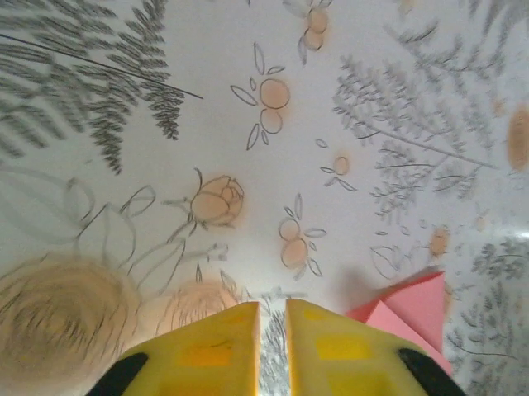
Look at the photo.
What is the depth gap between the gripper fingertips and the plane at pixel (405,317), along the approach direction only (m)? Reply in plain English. 0.057 m along the approach axis.
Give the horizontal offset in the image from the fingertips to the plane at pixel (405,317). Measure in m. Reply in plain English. It's 0.072 m to the right.
